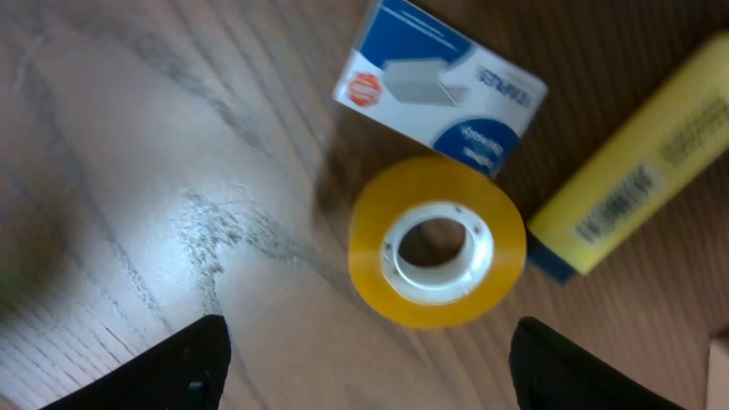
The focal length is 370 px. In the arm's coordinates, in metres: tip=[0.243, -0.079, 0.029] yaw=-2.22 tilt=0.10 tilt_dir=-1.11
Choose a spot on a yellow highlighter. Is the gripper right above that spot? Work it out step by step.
Yellow highlighter: at (669, 141)
Spot straight below the gripper: (361, 283)
Error right in the image ≈ 0.090 m
Error up in the image ≈ 0.046 m
Image right, in the arm's axes = (cos(yaw), sin(yaw)) = (cos(-2.22), sin(-2.22)) = (-0.605, -0.797)
Image up, in the arm's axes = (-sin(yaw), cos(yaw)) = (0.797, -0.605)
Move = error right * image right + error up * image up = 0.090 * (-0.605, -0.797) + 0.046 * (0.797, -0.605) = (-0.018, -0.100) m
New position = tip + move = (0.243, -0.079) + (-0.018, -0.100) = (0.225, -0.179) m
Length of the move = sqrt((-0.018)^2 + (-0.100)^2) = 0.102 m
Lined up (within 0.02 m)? 0.102 >= 0.02, so no
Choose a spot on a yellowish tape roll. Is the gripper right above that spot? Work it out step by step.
Yellowish tape roll: at (436, 296)
Spot straight below the gripper: (361, 283)
Error right in the image ≈ 0.024 m
Error up in the image ≈ -0.004 m
Image right, in the arm's axes = (cos(yaw), sin(yaw)) = (cos(-2.22), sin(-2.22)) = (-0.605, -0.797)
Image up, in the arm's axes = (-sin(yaw), cos(yaw)) = (0.797, -0.605)
Move = error right * image right + error up * image up = 0.024 * (-0.605, -0.797) + (-0.004) * (0.797, -0.605) = (-0.018, -0.017) m
New position = tip + move = (0.243, -0.079) + (-0.018, -0.017) = (0.225, -0.096) m
Length of the move = sqrt((-0.018)^2 + (-0.017)^2) = 0.025 m
Lined up (within 0.02 m)? 0.025 >= 0.02, so no
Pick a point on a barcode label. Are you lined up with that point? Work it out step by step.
Barcode label: at (629, 195)
Spot straight below the gripper: (361, 283)
Error right in the image ≈ 0.082 m
Error up in the image ≈ 0.029 m
Image right, in the arm's axes = (cos(yaw), sin(yaw)) = (cos(-2.22), sin(-2.22)) = (-0.605, -0.797)
Image up, in the arm's axes = (-sin(yaw), cos(yaw)) = (0.797, -0.605)
Move = error right * image right + error up * image up = 0.082 * (-0.605, -0.797) + 0.029 * (0.797, -0.605) = (-0.026, -0.083) m
New position = tip + move = (0.243, -0.079) + (-0.026, -0.083) = (0.217, -0.162) m
Length of the move = sqrt((-0.026)^2 + (-0.083)^2) = 0.087 m
Lined up (within 0.02 m)? 0.087 >= 0.02, so no
